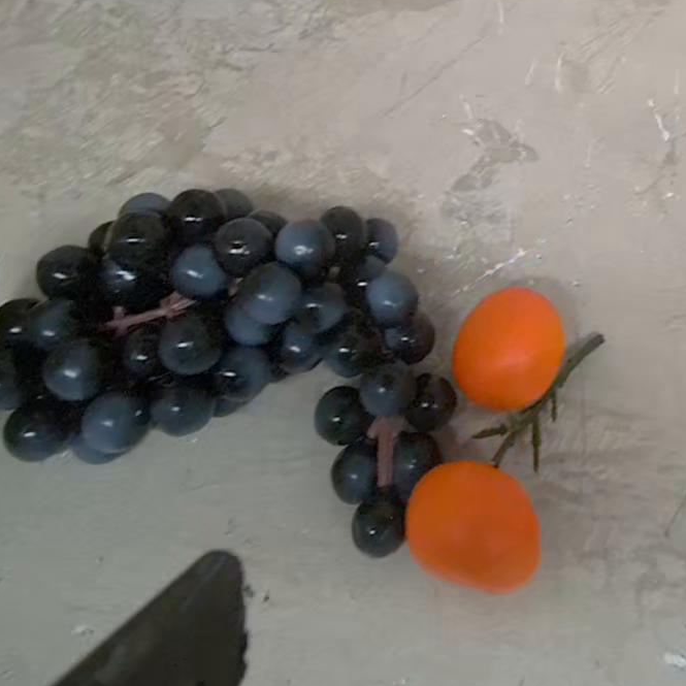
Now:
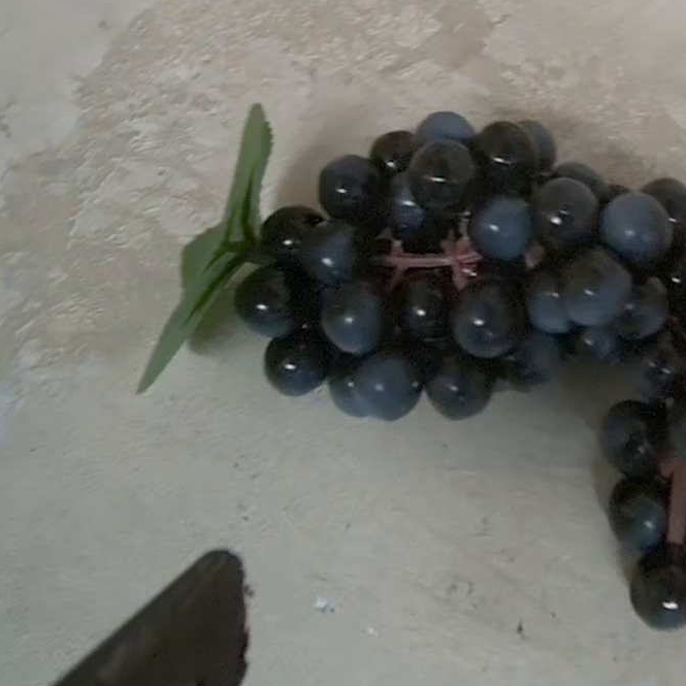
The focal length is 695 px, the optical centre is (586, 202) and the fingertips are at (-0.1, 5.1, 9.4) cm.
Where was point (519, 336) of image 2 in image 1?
[223, 352]
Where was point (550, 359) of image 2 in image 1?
[261, 370]
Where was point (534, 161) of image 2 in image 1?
[223, 215]
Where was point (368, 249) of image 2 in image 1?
[88, 316]
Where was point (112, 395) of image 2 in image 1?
out of view
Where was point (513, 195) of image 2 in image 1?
[202, 243]
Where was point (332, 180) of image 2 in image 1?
[48, 268]
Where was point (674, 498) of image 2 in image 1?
[381, 453]
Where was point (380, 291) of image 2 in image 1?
[98, 345]
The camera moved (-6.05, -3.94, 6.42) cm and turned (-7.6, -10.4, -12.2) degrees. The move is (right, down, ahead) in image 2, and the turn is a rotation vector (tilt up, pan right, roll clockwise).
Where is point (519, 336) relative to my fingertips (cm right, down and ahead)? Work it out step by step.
In image 1: (223, 352)
Lens distortion: small
Without the rotation = (223, 352) rotated by (7.6, 10.4, 12.2) degrees = (362, 191)
Shift in x = 362 − 519 = -157 px
Pixels from centre = 362 − 586 = -224 px
Depth = (focal length × move right − pixels from centre × move ahead) ÷ shift = (695 × (-6.05) − (-224) × 6.42) ÷ (-157) = (-4204.75 − (-1438.08)) ÷ (-157) = -2766.67 ÷ (-157) = 17.6 cm
Right of the camera ≈ -1.7 cm
Down from the camera ≈ 3.2 cm
Offset = (right, down, depth) − fingertips = (-1.7, 3.2, 17.6) − (-0.1, 5.1, 9.4) = (-1.6, -1.9, 8.2) cm
Is that point where the fingertips would close? no
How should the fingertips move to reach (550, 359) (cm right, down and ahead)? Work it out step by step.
In image 1: (261, 370)
Lens distortion: small
Without the rotation = (261, 370) rotated by (7.6, 10.4, 12.2) degrees = (391, 214)
Shift in x = 391 − 550 = -159 px
Pixels from centre = 391 − 586 = -195 px
Depth = (focal length × move right − pixels from centre × move ahead) ÷ shift = (695 × (-6.05) − (-195) × 6.42) ÷ (-159) = (-4204.75 − (-1251.9)) ÷ (-159) = -2952.85 ÷ (-159) = 18.6 cm
Right of the camera ≈ -1.0 cm
Down from the camera ≈ 3.9 cm
Offset = (right, down, depth) − fingertips = (-1.0, 3.9, 18.6) − (-0.1, 5.1, 9.4) = (-0.9, -1.2, 9.2) cm
Is that point where the fingertips would close? no
